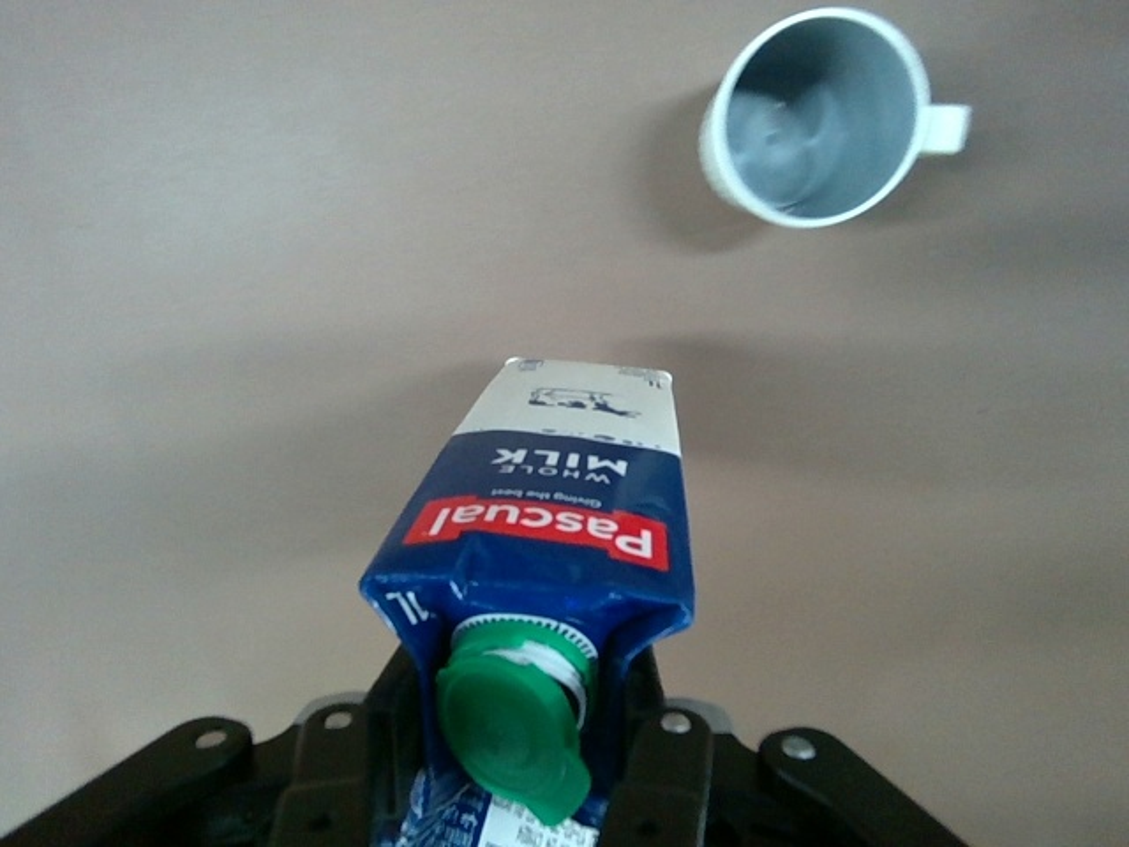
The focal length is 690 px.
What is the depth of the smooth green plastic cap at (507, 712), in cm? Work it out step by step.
True size ≈ 3.5 cm
Edge pixels: (490, 623), (525, 805)
Size in the image = sqrt((525 - 490)^2 + (805 - 623)^2) = 185 px
Depth = focal length * true size / size in the image = 690 * 3.5 / 185 = 13.1 cm
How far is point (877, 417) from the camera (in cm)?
40.7
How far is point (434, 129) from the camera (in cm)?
37.8
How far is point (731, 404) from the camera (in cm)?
41.3
